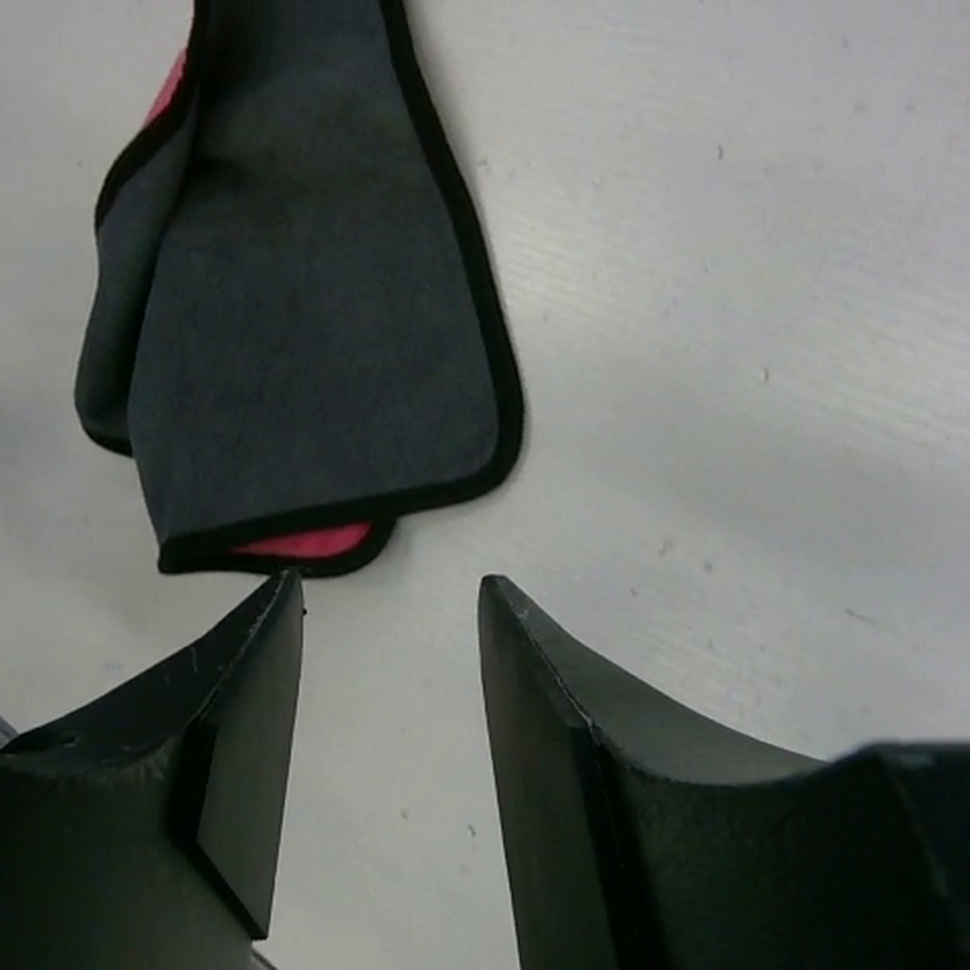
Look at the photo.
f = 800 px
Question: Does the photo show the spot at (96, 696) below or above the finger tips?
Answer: Below.

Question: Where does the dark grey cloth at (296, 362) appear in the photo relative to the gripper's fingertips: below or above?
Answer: Above.

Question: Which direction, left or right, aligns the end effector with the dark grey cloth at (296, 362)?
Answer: Left.

